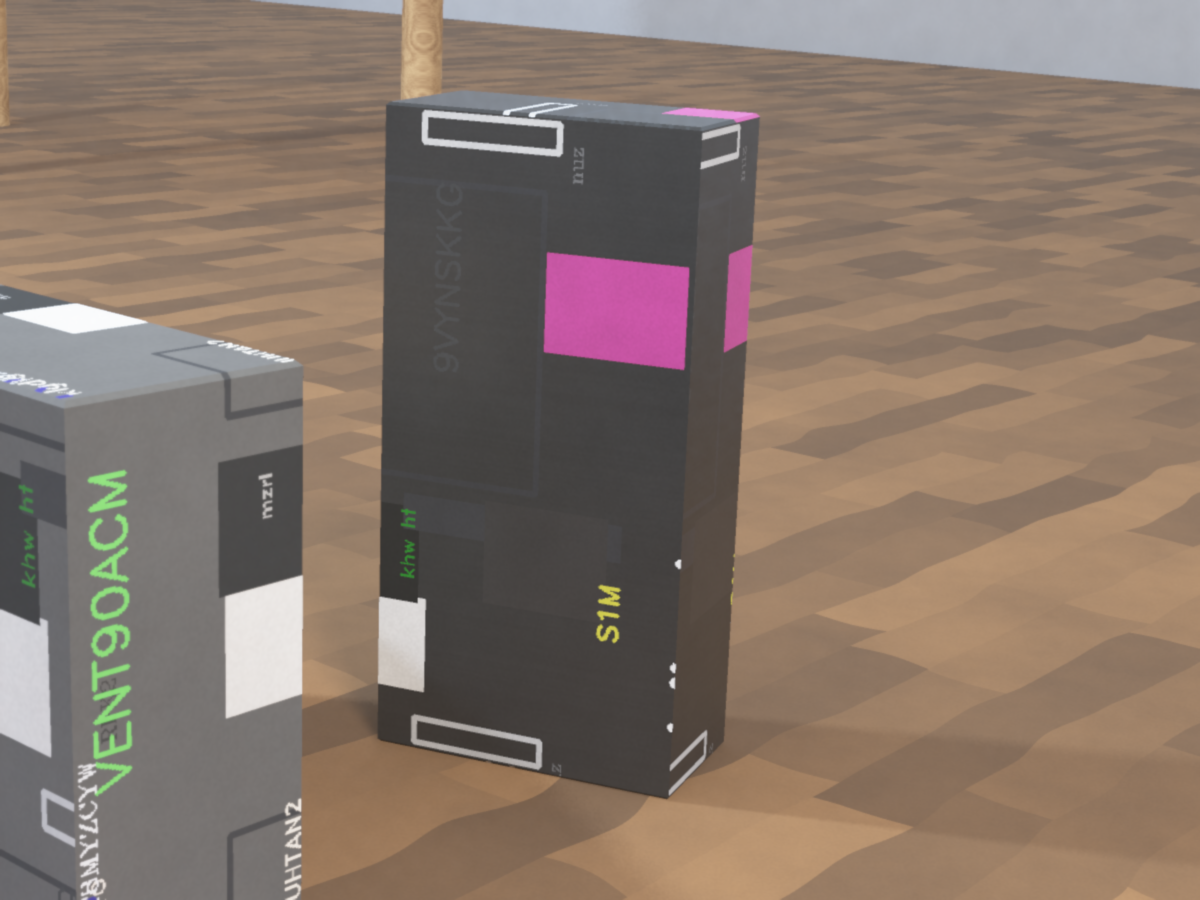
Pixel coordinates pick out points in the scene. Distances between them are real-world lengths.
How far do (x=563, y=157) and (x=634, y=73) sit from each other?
2267 millimetres

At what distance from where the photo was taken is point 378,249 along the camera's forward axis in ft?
4.465

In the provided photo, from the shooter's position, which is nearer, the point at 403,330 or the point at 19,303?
the point at 19,303

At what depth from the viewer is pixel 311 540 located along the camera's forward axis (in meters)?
0.757

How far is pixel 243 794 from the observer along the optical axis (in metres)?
0.308

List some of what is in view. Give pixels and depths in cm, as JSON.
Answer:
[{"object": "box", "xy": [562, 431], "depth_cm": 54.0}]

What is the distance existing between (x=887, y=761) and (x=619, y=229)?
0.553ft

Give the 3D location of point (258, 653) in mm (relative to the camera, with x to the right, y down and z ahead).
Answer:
(-49, 29, 305)

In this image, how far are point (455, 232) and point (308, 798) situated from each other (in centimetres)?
14.9

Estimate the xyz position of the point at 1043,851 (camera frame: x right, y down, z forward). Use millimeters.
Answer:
(110, 100, 532)

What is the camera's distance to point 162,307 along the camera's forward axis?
1.152 m

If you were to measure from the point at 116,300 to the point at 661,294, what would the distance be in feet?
2.308

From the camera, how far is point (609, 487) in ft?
1.768

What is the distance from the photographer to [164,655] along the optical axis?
0.957 ft

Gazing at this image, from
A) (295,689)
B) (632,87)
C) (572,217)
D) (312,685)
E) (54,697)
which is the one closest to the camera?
(54,697)

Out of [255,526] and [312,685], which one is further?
[312,685]

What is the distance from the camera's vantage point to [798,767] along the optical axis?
0.577 m

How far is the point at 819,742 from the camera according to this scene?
23.41 inches
